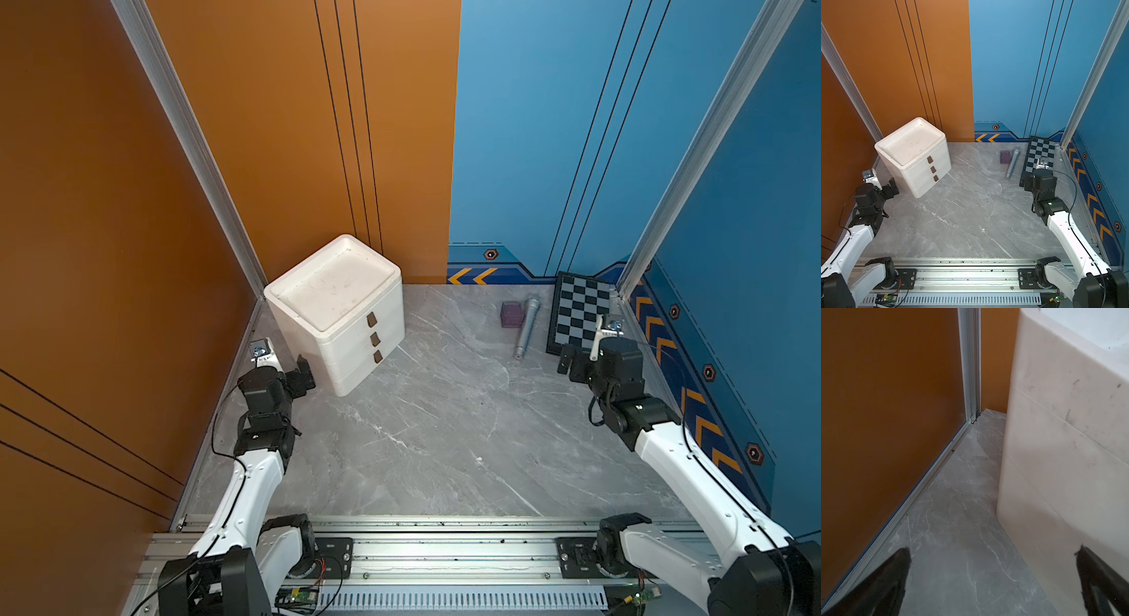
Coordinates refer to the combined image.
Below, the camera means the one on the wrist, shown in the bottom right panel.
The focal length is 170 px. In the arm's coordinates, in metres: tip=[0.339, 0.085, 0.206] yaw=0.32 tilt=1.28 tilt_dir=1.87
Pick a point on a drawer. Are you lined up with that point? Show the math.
Drawer: pixel (1100, 468)
Where the gripper would land if lowered straight down: (987, 612)
Offset right in the picture: about 0.064 m
Offset up in the picture: about 0.040 m
Picture right, in the arm's axes = (cos(yaw), sin(yaw)) = (cos(0.32), sin(0.32)) = (0.949, 0.315)
Picture up, in the arm's axes = (-sin(yaw), cos(yaw)) = (-0.315, 0.949)
Move = offset right * picture right + offset up * picture up = 0.064 * (0.949, 0.315) + 0.040 * (-0.315, 0.949) = (0.048, 0.058) m
New position = tip + move = (0.339, 0.085) + (0.048, 0.058) = (0.387, 0.143) m
Length of the move = sqrt(0.048^2 + 0.058^2) = 0.075 m
Lined up (within 0.02 m)? 0.075 >= 0.02, so no
